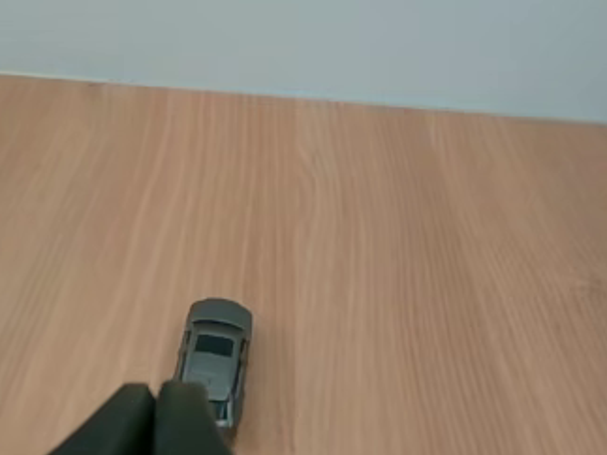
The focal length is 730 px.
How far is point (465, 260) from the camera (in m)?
0.35
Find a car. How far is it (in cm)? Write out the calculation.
Pixel: (215, 343)
Endpoints: (179, 362), (244, 371)
Apparent size = √((244 − 179)² + (371 − 362)²) = 66 px
Physical size ≈ 2.4 cm
Distance = focal length × physical size / apparent size = 730 × 2.4 / 66 = 26.5 cm
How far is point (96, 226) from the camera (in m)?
0.35
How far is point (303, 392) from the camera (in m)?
0.28
